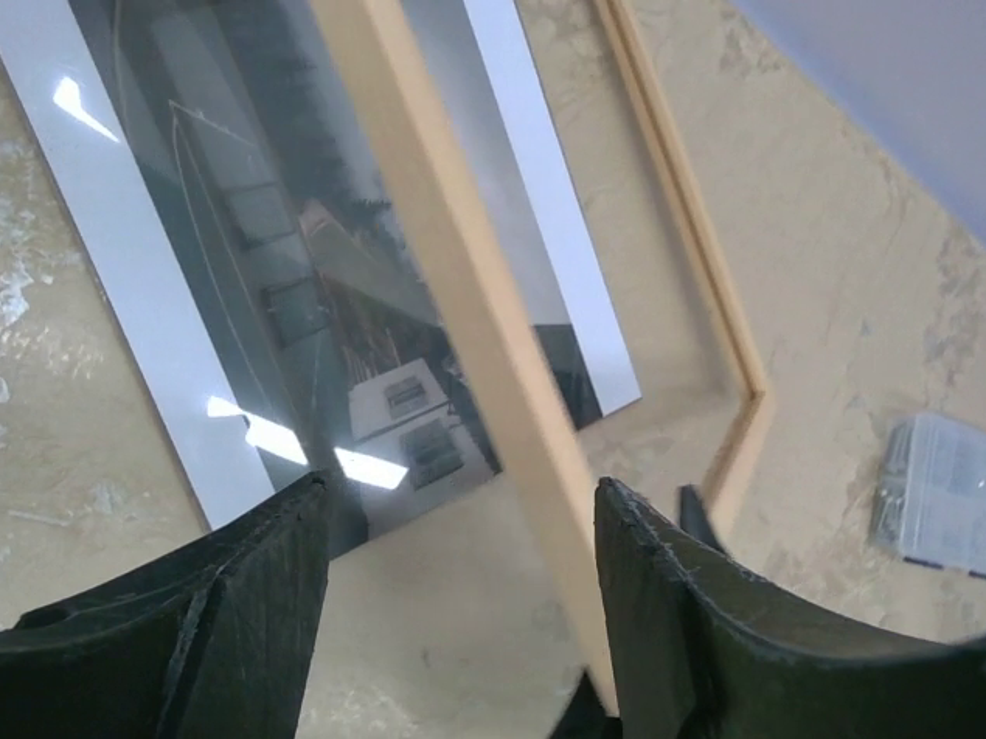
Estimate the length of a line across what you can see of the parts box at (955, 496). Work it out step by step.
Real span ≈ 14.0 cm
Opposite edges: (940, 567), (971, 426)
Apparent span = sqrt((971 - 940)^2 + (567 - 426)^2) = 144 px
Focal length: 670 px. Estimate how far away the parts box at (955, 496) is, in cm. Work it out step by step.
Distance = focal length * real span / apparent span = 670 * 14.0 / 144 = 65.1 cm
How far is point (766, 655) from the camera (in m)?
0.056
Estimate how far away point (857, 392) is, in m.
0.622
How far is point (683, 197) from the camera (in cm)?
51.9
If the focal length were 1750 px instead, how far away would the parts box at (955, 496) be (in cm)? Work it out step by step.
Distance = focal length * real span / apparent span = 1750 * 14.0 / 144 = 170.1 cm
